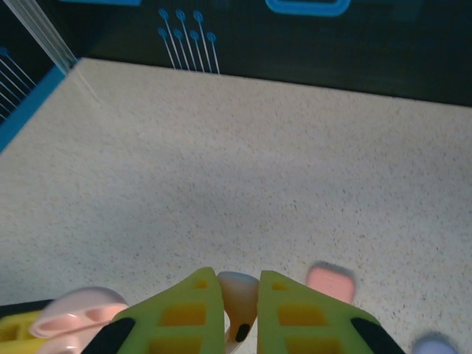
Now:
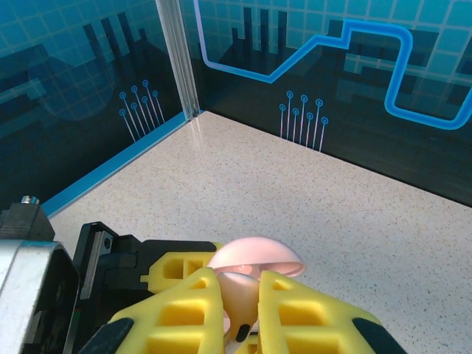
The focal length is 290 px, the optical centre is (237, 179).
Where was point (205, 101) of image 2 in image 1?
[78, 46]
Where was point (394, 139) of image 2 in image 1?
[287, 40]
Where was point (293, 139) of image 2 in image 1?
[187, 67]
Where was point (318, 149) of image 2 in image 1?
[217, 71]
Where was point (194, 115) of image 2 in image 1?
[71, 67]
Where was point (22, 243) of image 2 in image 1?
out of view
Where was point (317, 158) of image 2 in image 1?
[217, 83]
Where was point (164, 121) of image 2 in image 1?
[35, 83]
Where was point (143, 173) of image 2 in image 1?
[26, 155]
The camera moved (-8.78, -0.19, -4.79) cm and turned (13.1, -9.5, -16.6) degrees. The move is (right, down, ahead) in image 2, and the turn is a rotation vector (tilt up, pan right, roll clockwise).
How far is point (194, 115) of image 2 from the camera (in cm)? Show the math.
Same point in image 1: (71, 67)
Lens distortion: small
Corrected for the turn = (71, 67) rotated by (-13.1, 9.5, 16.6) degrees = (162, 112)
Disparity in x = 162 − 194 = -32 px
Pixels from centre = 162 − 237 = -75 px
Depth = (focal length × move right − pixels from centre × move ahead) / disparity = (290 × (-8.78) − (-75) × (-4.79)) / (-32) = (-2546.2 − 359.25) / (-32) = -2905.45 / (-32) = 90.8 cm
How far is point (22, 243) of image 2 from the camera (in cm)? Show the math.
Same point in image 1: out of view, so can't triangulate
Estimated depth ≈ 8.6 cm
